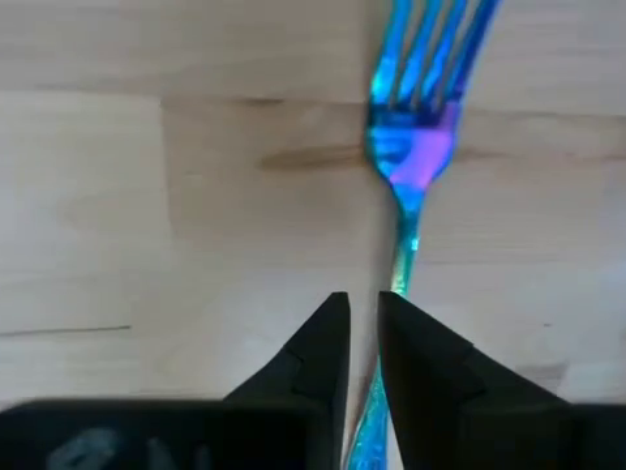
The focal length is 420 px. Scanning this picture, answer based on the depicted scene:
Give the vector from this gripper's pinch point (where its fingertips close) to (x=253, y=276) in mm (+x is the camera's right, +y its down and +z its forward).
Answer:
(-32, -6, 21)

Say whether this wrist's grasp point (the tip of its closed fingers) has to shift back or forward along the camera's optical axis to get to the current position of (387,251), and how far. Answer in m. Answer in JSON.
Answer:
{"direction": "forward", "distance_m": 0.023}

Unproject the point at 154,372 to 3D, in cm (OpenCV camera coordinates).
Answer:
(-5.3, 4.6, 14.2)

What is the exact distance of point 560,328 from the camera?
0.524ft

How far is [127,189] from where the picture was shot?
112 mm

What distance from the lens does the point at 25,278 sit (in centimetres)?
11.9

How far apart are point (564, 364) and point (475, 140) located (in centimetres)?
11.0

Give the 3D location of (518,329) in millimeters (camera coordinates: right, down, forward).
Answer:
(78, 36, 156)

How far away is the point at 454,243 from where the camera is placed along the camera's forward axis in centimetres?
13.4

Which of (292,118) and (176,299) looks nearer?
(292,118)

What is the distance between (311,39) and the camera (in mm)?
100

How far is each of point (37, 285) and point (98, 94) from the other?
0.06m

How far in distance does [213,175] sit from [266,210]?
18 millimetres

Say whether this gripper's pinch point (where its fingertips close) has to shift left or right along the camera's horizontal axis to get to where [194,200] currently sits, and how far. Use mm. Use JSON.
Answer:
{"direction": "left", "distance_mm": 46}

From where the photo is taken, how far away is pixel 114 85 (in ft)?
0.33

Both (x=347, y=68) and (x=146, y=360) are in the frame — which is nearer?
(x=347, y=68)

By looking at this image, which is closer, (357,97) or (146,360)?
(357,97)

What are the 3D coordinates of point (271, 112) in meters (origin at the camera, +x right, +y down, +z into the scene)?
(-0.010, -0.031, 0.107)

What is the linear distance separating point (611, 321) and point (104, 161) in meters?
0.19

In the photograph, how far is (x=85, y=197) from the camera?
111 mm

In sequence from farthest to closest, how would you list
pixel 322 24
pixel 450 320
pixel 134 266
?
1. pixel 450 320
2. pixel 134 266
3. pixel 322 24

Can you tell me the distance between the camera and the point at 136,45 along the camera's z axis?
0.316 feet

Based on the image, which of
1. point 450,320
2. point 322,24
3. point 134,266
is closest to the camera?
point 322,24

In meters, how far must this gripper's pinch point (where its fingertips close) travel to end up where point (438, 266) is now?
0.04

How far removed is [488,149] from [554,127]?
0.02 meters

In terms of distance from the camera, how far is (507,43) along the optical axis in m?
0.11

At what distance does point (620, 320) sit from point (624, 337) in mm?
10
